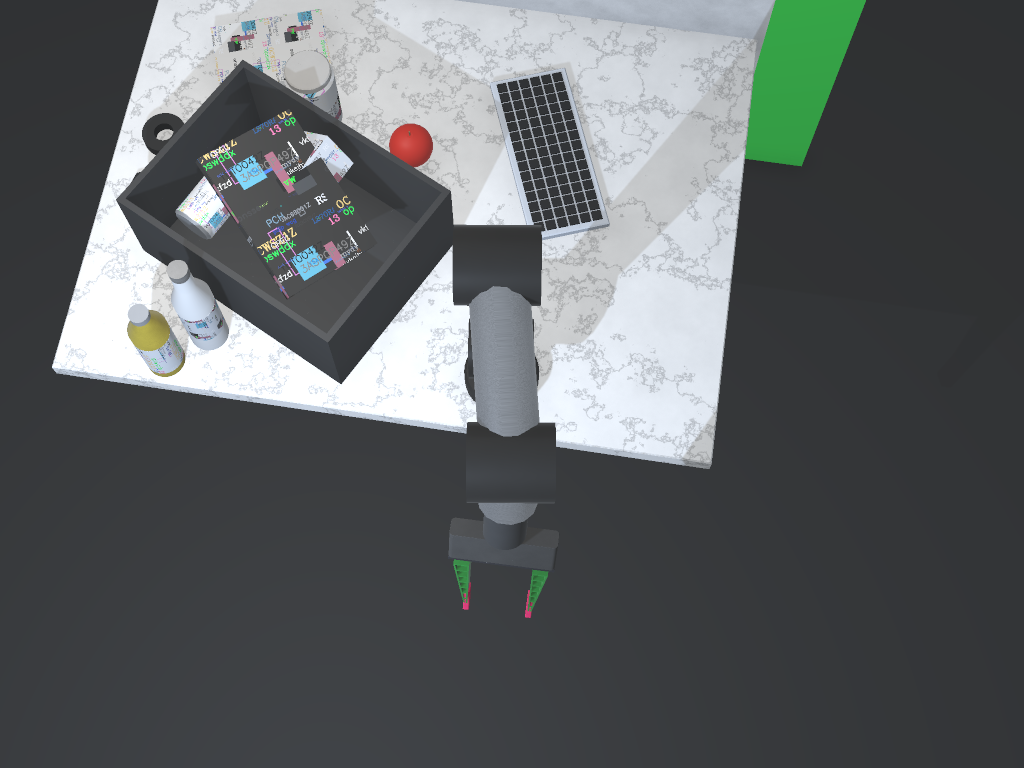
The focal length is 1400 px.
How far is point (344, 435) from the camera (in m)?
3.080
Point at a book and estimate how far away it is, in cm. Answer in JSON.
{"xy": [286, 203], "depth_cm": 207.1}
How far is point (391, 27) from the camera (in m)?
2.404
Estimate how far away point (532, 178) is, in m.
2.285
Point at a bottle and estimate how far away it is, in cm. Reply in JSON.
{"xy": [197, 308], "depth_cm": 205.7}
